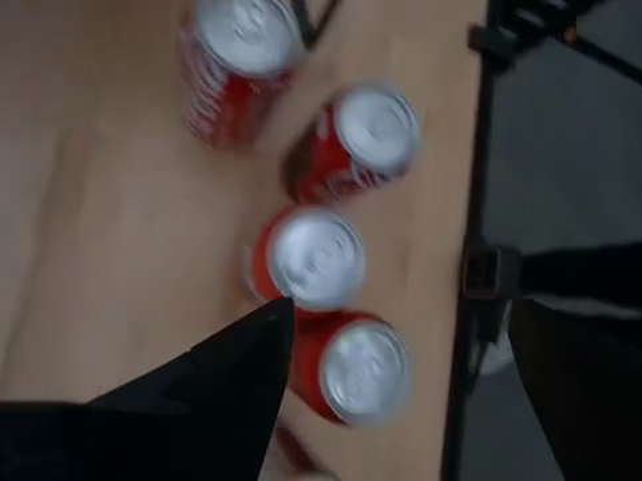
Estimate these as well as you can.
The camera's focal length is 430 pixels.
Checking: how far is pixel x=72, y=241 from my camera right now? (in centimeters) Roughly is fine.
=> ~31 cm.
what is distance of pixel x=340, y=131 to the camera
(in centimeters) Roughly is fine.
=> ~25 cm.
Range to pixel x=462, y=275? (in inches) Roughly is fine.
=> ~16 in.
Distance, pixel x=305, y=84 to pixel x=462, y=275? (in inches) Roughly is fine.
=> ~9 in.
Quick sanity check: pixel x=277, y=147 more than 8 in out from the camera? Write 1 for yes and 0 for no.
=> 1
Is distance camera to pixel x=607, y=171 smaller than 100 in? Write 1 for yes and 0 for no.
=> 1
